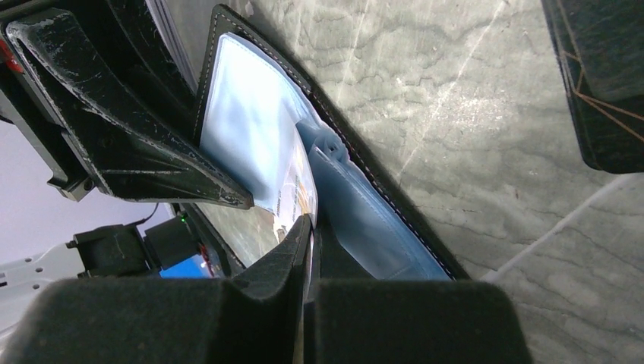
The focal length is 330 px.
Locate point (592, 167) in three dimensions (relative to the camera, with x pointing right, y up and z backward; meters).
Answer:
(0.051, 0.003, -0.063)

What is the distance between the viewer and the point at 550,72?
0.06 m

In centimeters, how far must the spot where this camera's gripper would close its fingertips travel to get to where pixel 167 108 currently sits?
10.1

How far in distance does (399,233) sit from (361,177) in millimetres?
24

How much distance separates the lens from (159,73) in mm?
170

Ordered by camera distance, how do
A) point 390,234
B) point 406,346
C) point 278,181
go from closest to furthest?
1. point 406,346
2. point 390,234
3. point 278,181

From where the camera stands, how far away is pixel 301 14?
0.12 metres

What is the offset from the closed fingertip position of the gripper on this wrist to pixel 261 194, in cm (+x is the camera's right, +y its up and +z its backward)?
(-3.1, 1.1, -3.4)

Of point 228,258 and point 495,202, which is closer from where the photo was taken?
point 495,202

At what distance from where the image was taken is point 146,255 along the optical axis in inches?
16.63

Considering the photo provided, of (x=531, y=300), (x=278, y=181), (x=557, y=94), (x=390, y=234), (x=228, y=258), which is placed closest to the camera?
(x=557, y=94)

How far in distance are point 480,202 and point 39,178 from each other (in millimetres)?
734

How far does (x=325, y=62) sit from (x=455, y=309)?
0.337 ft

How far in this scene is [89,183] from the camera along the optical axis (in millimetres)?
186

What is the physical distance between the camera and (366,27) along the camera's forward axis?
9.6 cm

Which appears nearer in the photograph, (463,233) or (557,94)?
(557,94)

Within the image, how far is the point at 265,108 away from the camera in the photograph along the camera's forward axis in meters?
0.15

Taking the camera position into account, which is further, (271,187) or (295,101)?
(271,187)

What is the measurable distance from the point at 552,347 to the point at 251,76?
0.464 feet

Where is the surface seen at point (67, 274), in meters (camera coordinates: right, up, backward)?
(-0.287, -0.104, -0.360)

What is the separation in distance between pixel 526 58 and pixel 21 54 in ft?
0.58

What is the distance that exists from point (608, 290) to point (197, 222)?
1.467 feet

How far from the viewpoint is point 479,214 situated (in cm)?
9.0

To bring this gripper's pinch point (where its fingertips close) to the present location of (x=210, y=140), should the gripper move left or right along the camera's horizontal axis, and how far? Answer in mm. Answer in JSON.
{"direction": "left", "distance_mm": 57}

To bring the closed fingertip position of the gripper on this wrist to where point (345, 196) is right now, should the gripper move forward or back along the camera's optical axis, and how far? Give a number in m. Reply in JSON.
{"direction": "back", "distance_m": 0.023}

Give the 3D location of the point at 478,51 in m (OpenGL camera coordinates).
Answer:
(0.034, 0.029, -0.074)

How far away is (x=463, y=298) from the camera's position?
0.03 meters
